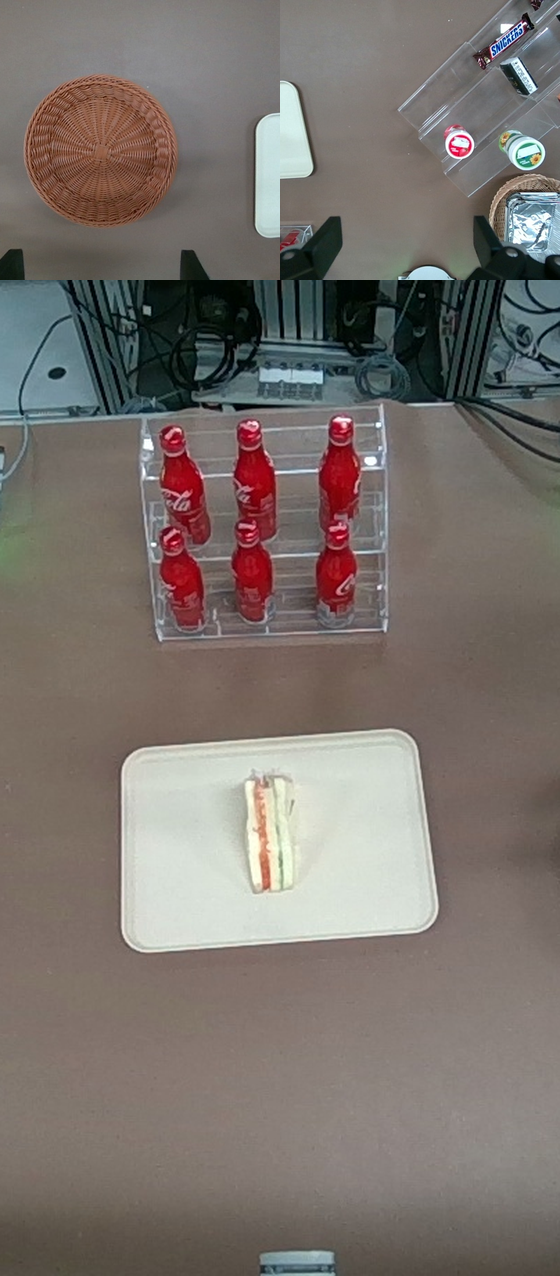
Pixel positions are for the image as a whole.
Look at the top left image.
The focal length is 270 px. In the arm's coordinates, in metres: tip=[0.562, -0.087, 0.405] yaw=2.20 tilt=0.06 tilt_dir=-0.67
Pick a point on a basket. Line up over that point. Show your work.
Basket: pixel (100, 152)
Spot straight below the gripper: (127, 159)
Offset right in the image: about -0.053 m
Offset up in the image: about 0.017 m
Image right, in the arm's axes = (cos(yaw), sin(yaw)) = (cos(2.20), sin(2.20)) = (-0.589, 0.808)
Image up, in the arm's axes = (-sin(yaw), cos(yaw)) = (-0.808, -0.589)
Move = offset right * image right + offset up * image up = -0.053 * (-0.589, 0.808) + 0.017 * (-0.808, -0.589) = (0.017, -0.053) m
New position = tip + move = (0.562, -0.087) + (0.017, -0.053) = (0.579, -0.140) m
Length of the move = sqrt(0.017^2 + (-0.053)^2) = 0.056 m
Lined up before moving (within 0.02 m)? 0.056 >= 0.02, so no
